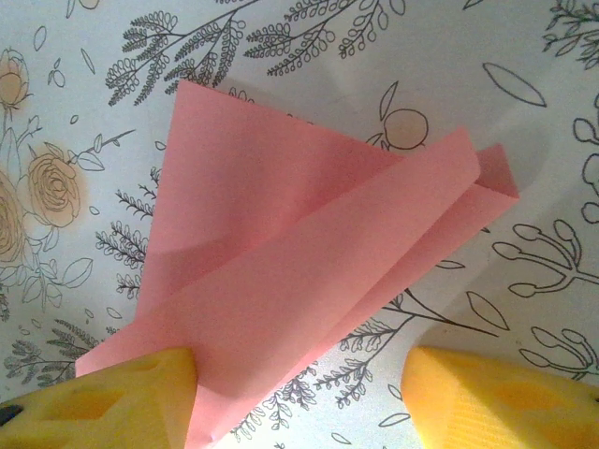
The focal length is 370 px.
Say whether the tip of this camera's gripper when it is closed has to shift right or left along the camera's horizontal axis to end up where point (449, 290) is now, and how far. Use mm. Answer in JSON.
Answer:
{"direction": "right", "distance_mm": 33}

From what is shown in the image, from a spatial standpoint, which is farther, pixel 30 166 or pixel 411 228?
pixel 30 166

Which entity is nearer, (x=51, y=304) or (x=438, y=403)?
(x=438, y=403)

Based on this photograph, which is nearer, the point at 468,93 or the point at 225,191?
the point at 468,93

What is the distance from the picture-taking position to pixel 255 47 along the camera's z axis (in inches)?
3.50

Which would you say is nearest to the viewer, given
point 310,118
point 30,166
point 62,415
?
point 62,415

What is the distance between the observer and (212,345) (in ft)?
0.311

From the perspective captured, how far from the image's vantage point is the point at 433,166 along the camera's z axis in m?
0.073

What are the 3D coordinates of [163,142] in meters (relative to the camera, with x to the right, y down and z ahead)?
(-0.040, -0.024, 0.105)

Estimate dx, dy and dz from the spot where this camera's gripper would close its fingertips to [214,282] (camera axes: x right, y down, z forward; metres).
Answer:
(-0.023, -0.021, 0.000)

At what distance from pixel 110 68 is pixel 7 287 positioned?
0.356 feet

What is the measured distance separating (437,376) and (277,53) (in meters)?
0.083

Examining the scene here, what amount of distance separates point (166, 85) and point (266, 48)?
1.27 inches

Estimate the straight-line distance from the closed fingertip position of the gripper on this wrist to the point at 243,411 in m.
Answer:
0.022

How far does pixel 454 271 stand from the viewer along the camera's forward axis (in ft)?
0.269

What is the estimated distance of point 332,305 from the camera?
8.4cm

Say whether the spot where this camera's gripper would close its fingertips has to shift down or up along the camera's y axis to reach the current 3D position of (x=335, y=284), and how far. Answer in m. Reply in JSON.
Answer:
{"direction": "up", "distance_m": 0.022}

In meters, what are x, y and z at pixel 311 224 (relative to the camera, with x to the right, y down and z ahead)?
(0.002, 0.000, 0.083)

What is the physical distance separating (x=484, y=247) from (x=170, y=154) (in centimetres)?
8.4

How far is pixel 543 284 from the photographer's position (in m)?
0.076

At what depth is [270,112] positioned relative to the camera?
0.293 feet

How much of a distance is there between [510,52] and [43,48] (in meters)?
0.133

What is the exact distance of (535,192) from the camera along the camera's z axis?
0.073 metres

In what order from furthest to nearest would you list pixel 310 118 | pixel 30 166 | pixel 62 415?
1. pixel 30 166
2. pixel 310 118
3. pixel 62 415

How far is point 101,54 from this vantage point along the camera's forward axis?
0.108 metres

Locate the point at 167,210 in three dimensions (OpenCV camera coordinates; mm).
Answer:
(-40, -4, 108)

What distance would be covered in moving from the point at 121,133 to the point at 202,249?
0.146 feet
